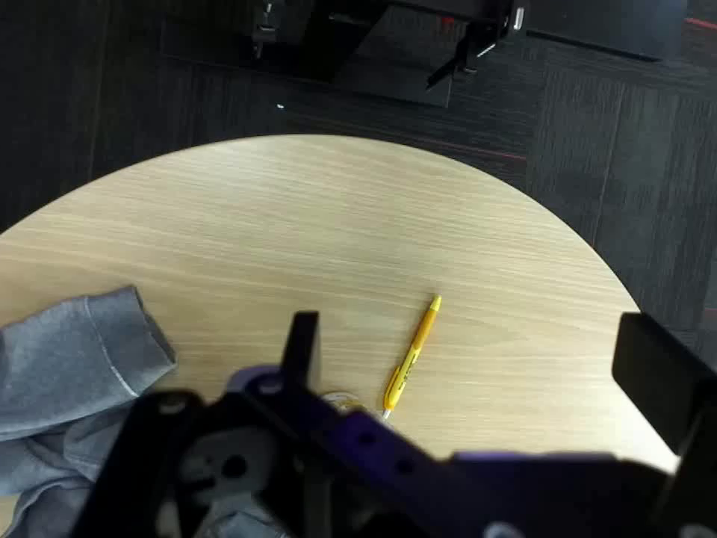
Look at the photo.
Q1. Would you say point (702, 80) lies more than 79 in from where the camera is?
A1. no

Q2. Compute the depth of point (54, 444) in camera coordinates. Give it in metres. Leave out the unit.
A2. 0.467

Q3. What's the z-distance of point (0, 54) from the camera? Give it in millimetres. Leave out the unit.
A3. 1085

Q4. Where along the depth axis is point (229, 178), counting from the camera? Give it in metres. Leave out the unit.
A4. 0.502

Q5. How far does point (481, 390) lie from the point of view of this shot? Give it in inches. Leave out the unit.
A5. 23.4

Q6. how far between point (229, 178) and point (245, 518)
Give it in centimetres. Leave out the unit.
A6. 30.9

